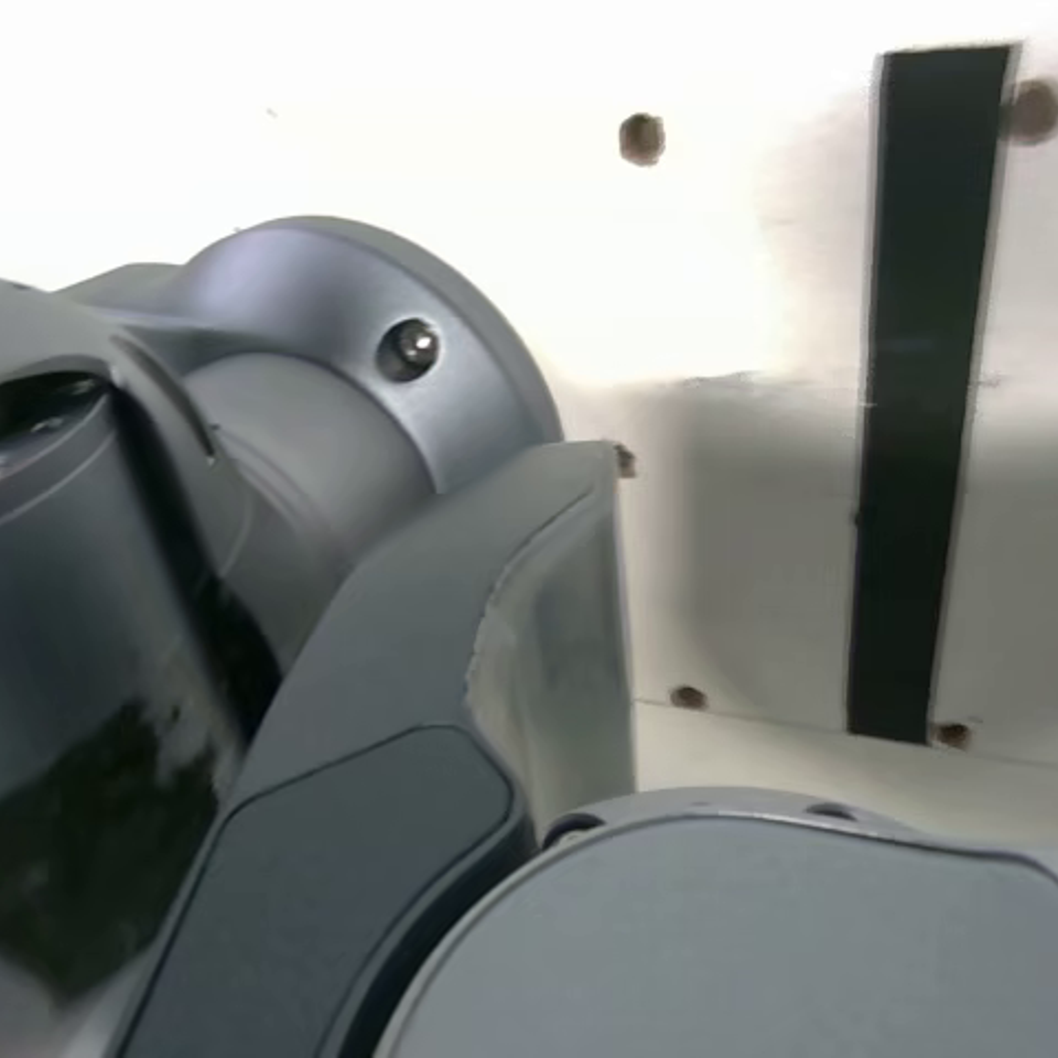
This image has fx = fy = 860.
the strip width, estimated - 0.8 inches
lens-to-strip distance - 6.4 inches
